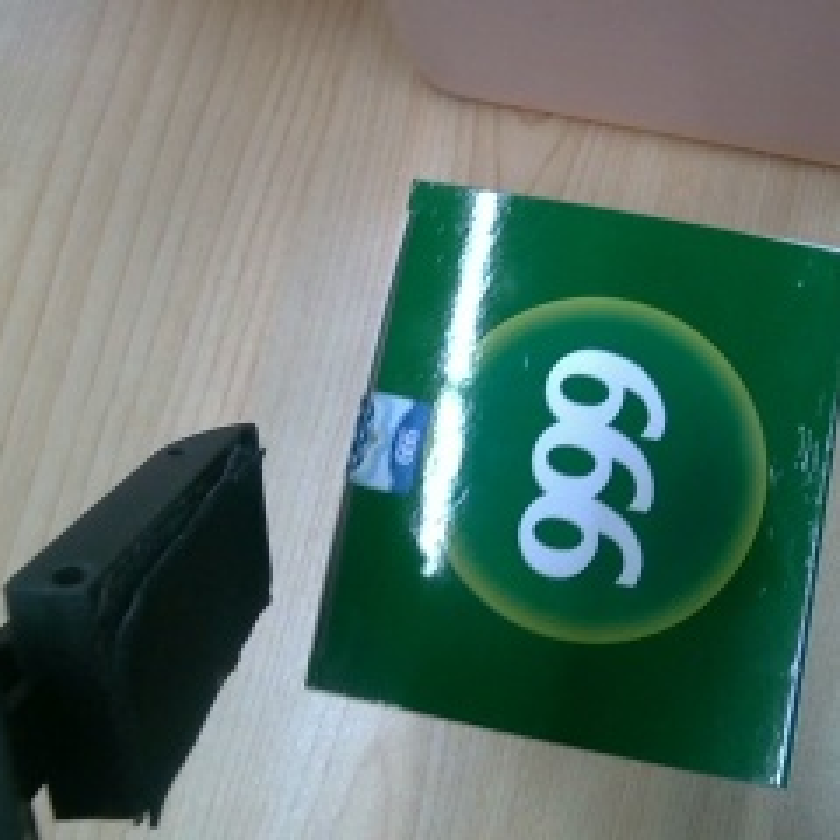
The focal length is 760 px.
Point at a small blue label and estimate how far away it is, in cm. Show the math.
Location: (390, 435)
Endpoints: (379, 491), (400, 395)
Size in the image = sqrt((400 - 379)^2 + (491 - 395)^2) = 98 px
Actual size ≈ 1.6 cm
Distance from the camera = focal length * actual size / size in the image = 760 * 1.6 / 98 = 12.4 cm
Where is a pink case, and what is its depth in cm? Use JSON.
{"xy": [726, 68], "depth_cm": 17.1}
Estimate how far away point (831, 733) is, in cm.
18.0
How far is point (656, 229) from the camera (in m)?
0.126
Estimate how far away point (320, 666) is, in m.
0.118
